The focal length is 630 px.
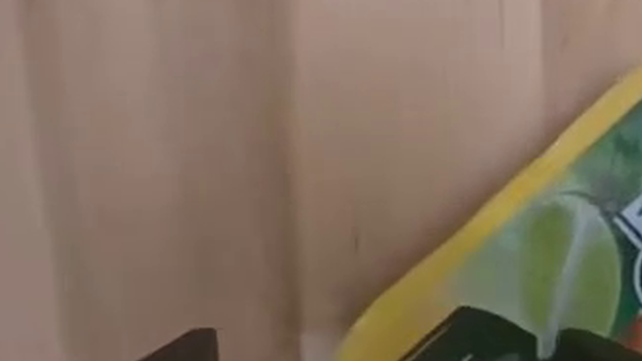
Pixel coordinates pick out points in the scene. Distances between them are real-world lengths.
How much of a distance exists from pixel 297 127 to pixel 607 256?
2.30 inches

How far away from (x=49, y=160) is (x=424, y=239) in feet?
0.23

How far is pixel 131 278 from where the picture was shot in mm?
117

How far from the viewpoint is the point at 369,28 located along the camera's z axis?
11.1cm

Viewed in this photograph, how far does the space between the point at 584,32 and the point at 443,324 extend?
55mm

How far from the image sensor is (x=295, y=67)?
0.368 ft

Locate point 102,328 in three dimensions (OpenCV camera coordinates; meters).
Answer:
(-0.041, 0.028, 0.118)

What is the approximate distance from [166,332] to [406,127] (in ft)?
0.19

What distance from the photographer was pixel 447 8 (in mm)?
110

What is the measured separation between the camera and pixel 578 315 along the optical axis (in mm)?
107

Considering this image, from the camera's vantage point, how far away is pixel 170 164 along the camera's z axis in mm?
115

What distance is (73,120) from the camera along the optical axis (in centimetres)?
11.6

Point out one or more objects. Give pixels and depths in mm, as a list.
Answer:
- yellow-green tea packet (633, 283): 107 mm
- tabletop (8, 125): 117 mm

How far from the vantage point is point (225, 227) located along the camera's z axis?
0.378 feet

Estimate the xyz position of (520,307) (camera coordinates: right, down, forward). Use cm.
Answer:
(3.5, 2.3, 10.9)
